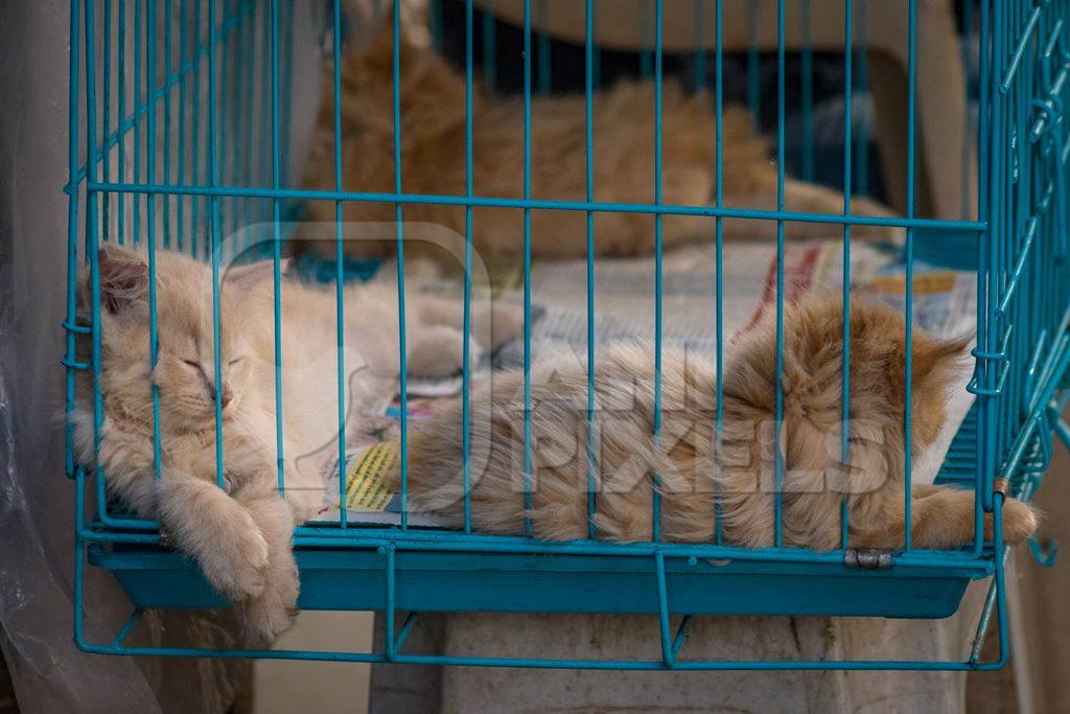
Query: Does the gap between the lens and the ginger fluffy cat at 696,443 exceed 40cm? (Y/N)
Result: Y
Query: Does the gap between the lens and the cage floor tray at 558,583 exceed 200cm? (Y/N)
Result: N
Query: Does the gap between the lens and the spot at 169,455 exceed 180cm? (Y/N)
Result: N
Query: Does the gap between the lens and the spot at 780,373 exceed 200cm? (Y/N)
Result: N
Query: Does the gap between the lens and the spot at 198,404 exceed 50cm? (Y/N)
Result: Y
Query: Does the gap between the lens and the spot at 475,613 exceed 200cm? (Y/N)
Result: N
